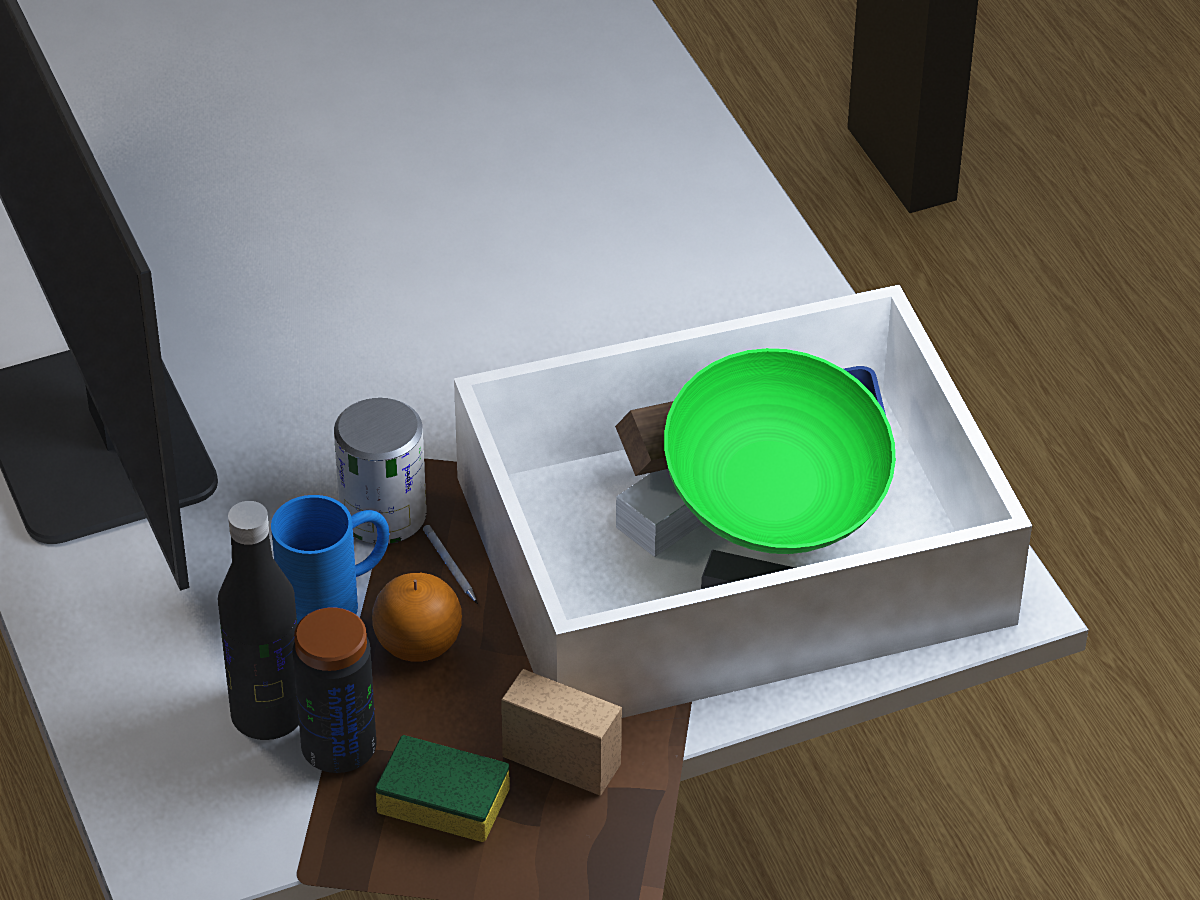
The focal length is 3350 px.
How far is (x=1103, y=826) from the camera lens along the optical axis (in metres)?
3.558

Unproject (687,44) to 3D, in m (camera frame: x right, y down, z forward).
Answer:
(0.117, -0.542, 4.486)

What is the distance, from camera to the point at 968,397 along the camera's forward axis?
4.014 m

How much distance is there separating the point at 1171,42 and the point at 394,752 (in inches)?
87.03

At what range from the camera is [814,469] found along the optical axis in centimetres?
280.0

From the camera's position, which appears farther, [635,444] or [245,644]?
[635,444]

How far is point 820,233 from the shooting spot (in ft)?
13.846

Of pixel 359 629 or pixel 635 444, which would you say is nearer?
pixel 359 629

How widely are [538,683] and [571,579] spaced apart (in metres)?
0.189

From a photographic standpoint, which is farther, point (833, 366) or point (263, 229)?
point (263, 229)

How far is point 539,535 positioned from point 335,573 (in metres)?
0.208

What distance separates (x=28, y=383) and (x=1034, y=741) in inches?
48.91

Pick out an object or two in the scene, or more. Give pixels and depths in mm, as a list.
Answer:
- bowl (779,450): 2807 mm
- bottle (258,630): 2604 mm

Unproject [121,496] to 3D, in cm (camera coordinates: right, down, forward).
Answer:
(-41.0, 4.0, 287.4)

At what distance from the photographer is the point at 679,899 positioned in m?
3.487

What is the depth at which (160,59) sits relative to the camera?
130.25 inches

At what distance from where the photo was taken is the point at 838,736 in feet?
11.952

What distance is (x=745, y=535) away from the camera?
2.751 m
